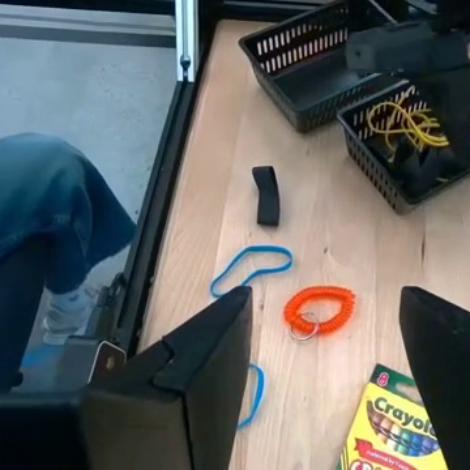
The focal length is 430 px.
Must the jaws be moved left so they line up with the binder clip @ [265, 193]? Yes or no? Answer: Yes
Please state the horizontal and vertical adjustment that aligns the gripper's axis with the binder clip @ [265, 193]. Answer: 3.6cm left / 4.9cm down
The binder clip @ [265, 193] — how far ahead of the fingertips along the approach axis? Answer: 28.6cm
